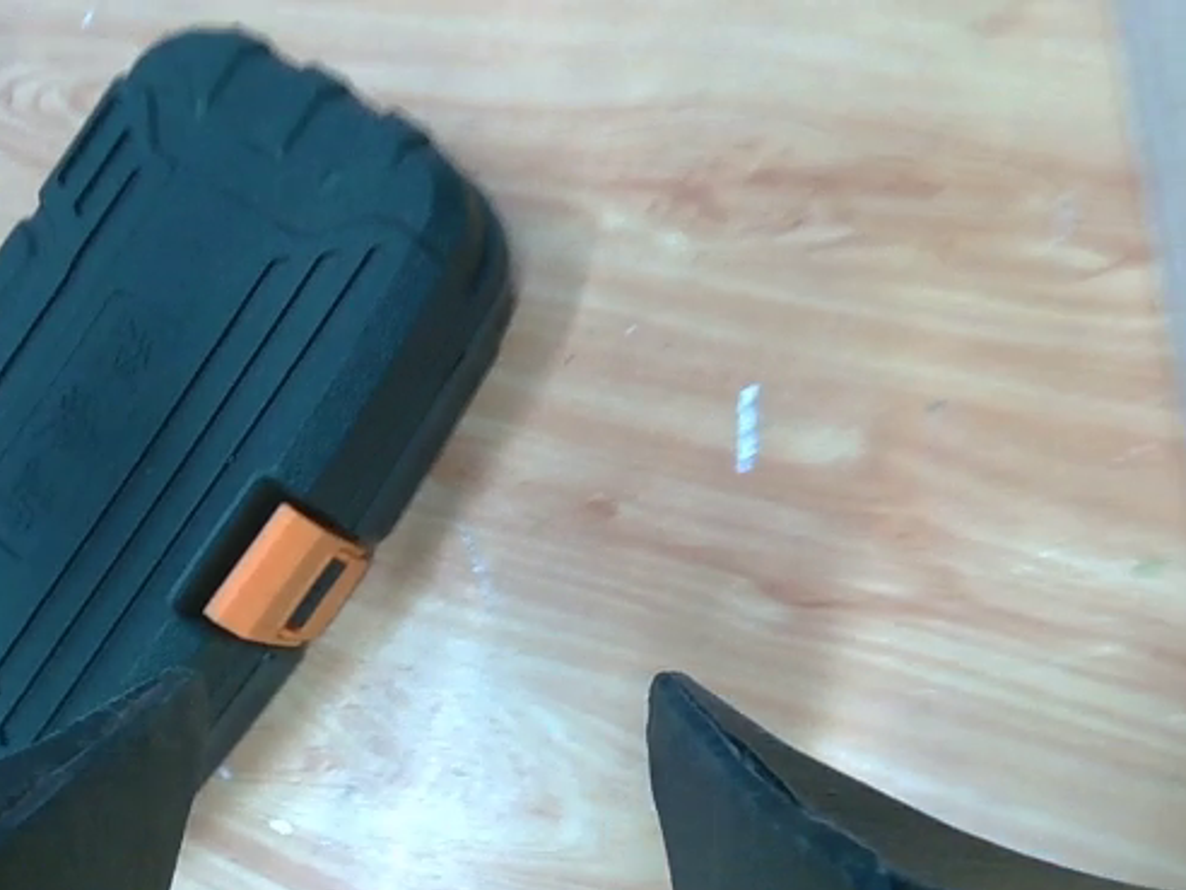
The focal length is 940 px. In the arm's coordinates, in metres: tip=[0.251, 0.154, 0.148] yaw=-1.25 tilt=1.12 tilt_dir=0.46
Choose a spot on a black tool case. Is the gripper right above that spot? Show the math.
Black tool case: at (237, 324)
Going straight down, the gripper lands at: (566, 742)
Error right in the image ≈ -0.076 m
Error up in the image ≈ 0.108 m
Image right, in the arm's axes = (cos(yaw), sin(yaw)) = (cos(-1.25), sin(-1.25)) = (0.315, -0.949)
Image up, in the arm's axes = (-sin(yaw), cos(yaw)) = (0.949, 0.315)
Move = error right · image right + error up · image up = -0.076 · (0.315, -0.949) + 0.108 · (0.949, 0.315) = (0.079, 0.106) m
Goal = tip + move = (0.251, 0.154) + (0.079, 0.106) = (0.330, 0.260) m
Length of the move = √(0.079² + 0.106²) = 0.132 m
Lined up (within 0.02 m)? 0.132 ≥ 0.02, so no
